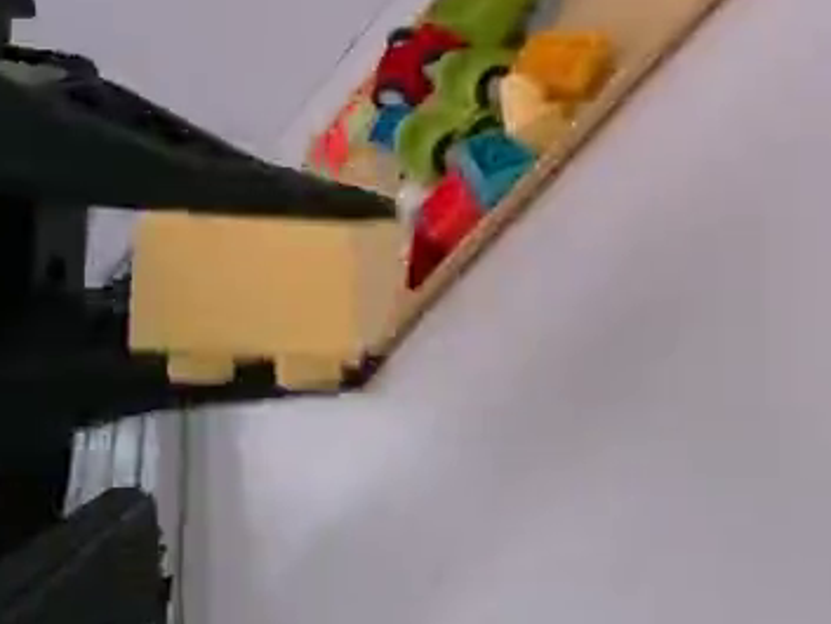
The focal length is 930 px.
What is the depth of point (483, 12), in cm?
57.9
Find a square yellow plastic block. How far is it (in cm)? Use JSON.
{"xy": [222, 286], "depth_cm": 13.1}
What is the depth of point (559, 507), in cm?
38.8
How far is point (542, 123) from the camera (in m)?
0.495
